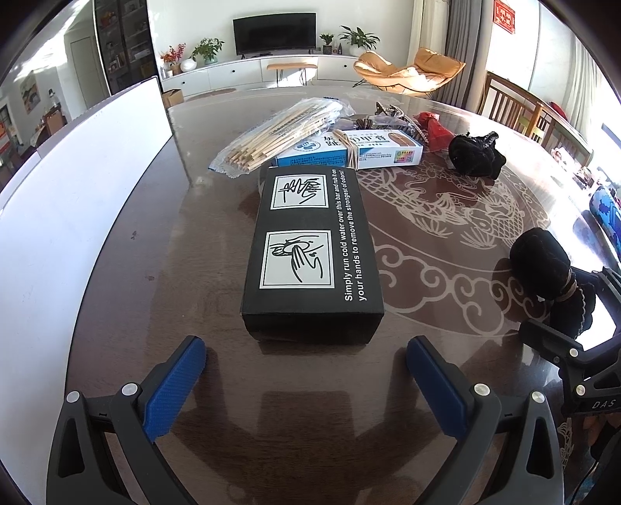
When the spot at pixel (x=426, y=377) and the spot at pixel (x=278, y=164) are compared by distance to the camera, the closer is the spot at pixel (x=426, y=377).
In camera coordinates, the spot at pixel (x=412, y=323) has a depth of 118 mm.
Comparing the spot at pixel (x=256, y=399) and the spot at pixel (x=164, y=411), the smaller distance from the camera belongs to the spot at pixel (x=164, y=411).
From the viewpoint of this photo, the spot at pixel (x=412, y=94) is 1304 mm away.
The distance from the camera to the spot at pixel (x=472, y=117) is 370 mm.
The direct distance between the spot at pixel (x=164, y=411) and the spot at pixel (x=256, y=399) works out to 46 mm.
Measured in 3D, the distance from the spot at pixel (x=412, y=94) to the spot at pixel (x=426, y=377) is 1977 mm.
